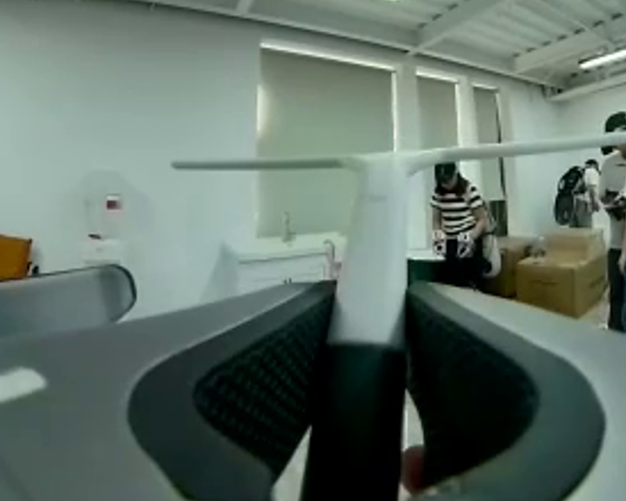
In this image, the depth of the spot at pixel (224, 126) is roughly 2.6 metres.
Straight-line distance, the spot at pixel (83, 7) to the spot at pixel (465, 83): 4.1 metres.
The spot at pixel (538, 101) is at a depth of 3.7 metres.
